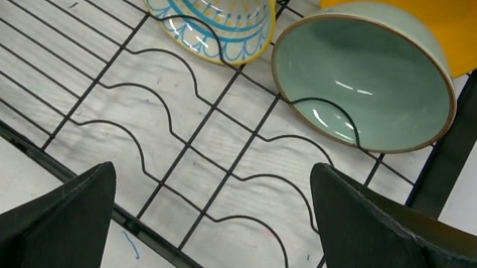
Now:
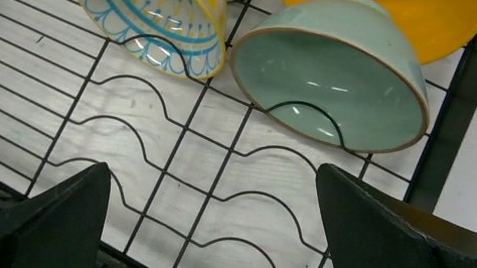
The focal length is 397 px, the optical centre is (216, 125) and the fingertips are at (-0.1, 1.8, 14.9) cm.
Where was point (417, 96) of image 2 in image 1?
[450, 95]
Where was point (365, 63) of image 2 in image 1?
[398, 68]
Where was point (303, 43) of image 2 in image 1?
[342, 44]
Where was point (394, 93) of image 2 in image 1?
[419, 99]
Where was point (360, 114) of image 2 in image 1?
[379, 117]
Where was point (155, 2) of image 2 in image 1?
out of view
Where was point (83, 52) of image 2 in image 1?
[121, 22]
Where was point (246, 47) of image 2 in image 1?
[293, 33]
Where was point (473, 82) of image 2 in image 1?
out of view
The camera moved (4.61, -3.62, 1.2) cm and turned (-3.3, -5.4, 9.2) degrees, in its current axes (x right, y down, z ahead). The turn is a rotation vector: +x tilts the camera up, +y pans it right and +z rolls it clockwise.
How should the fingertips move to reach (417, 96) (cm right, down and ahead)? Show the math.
In image 1: (450, 95)
Lens distortion: small
Corrected for the turn = (450, 95) rotated by (3.3, 5.4, -9.2) degrees = (495, 26)
Disparity in x = 495 - 417 = 78 px
Pixels from centre = 495 - 216 = 279 px
Depth = (focal length · move right - pixels from centre · move ahead) / disparity = (397 · 4.61 - 279 · 1.2) / 78 = (1830.17 - 334.8) / 78 = 1495.37 / 78 = 19.2 cm
Right of the camera = (x - centre x) · depth / focal length = (417 - 216) · 19.2 / 397 = 9.7 cm
Down from the camera = (y - centre y) · depth / focal length = (96 - 125) · 19.2 / 397 = -1.4 cm
From the fingertips = (right, down, depth) - fingertips = (9.7, -1.4, 19.2) - (-0.1, 1.8, 14.9) = (9.8, -3.2, 4.3) cm
Between the fingers? no
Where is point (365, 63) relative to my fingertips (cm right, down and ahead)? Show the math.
In image 1: (398, 68)
Lens distortion: small
Corrected for the turn = (398, 68) rotated by (3.3, 5.4, -9.2) degrees = (434, 8)
Disparity in x = 434 - 365 = 69 px
Pixels from centre = 434 - 216 = 218 px
Depth = (focal length · move right - pixels from centre · move ahead) / disparity = (397 · 4.61 - 218 · 1.2) / 69 = (1830.17 - 261.6) / 69 = 1568.57 / 69 = 22.7 cm
Right of the camera = (x - centre x) · depth / focal length = (365 - 216) · 22.7 / 397 = 8.5 cm
Down from the camera = (y - centre y) · depth / focal length = (63 - 125) · 22.7 / 397 = -3.5 cm
From the fingertips = (right, down, depth) - fingertips = (8.5, -3.5, 22.7) - (-0.1, 1.8, 14.9) = (8.6, -5.3, 7.8) cm
Between the fingers? no
